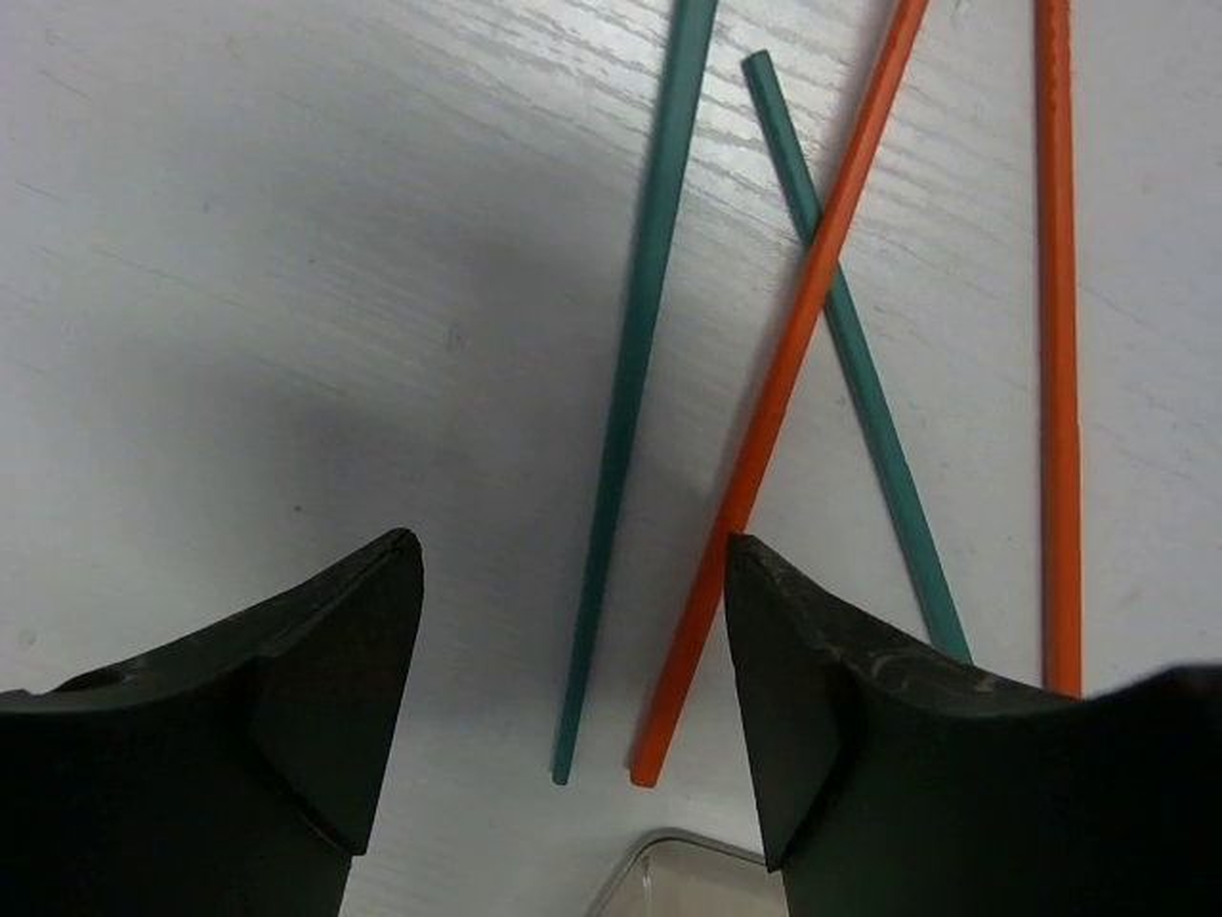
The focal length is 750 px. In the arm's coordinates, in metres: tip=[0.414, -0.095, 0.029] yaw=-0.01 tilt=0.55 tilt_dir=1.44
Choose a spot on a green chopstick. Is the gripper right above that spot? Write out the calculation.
Green chopstick: at (884, 447)
Going straight down, the gripper lands at: (567, 519)
Error right in the picture ≈ 0.067 m
Error up in the picture ≈ 0.017 m
Picture right, in the arm's axes = (cos(yaw), sin(yaw)) = (cos(-0.01), sin(-0.01)) = (1.000, -0.010)
Picture up, in the arm's axes = (-sin(yaw), cos(yaw)) = (0.010, 1.000)
Move = error right × picture right + error up × picture up = 0.067 × (1.000, -0.010) + 0.017 × (0.010, 1.000) = (0.067, 0.016) m
Goal = tip + move = (0.414, -0.095) + (0.067, 0.016) = (0.481, -0.079) m
Distance to move = √(0.067² + 0.016²) = 0.069 m
Lined up (within 0.02 m)? 0.069 ≥ 0.02, so no
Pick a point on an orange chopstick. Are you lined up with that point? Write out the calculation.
Orange chopstick: at (898, 48)
Going straight down, the gripper lands at: (567, 519)
Error right in the picture ≈ 0.057 m
Error up in the picture ≈ 0.091 m
Picture right, in the arm's axes = (cos(yaw), sin(yaw)) = (cos(-0.01), sin(-0.01)) = (1.000, -0.010)
Picture up, in the arm's axes = (-sin(yaw), cos(yaw)) = (0.010, 1.000)
Move = error right × picture right + error up × picture up = 0.057 × (1.000, -0.010) + 0.091 × (0.010, 1.000) = (0.058, 0.090) m
Goal = tip + move = (0.414, -0.095) + (0.058, 0.090) = (0.472, -0.005) m
Distance to move = √(0.058² + 0.090²) = 0.107 m
Lined up (within 0.02 m)? 0.107 ≥ 0.02, so no
